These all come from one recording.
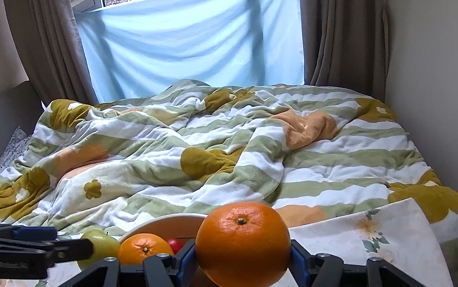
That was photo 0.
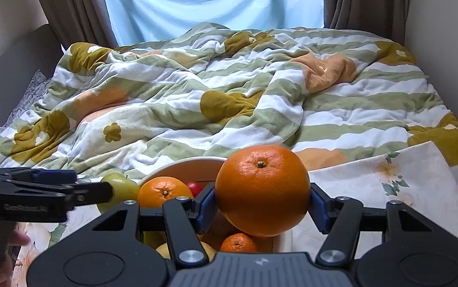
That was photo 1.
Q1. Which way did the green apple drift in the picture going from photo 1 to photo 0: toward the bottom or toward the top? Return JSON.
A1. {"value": "toward the bottom"}

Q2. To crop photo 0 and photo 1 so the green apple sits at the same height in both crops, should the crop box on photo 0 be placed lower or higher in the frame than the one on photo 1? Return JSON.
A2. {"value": "lower"}

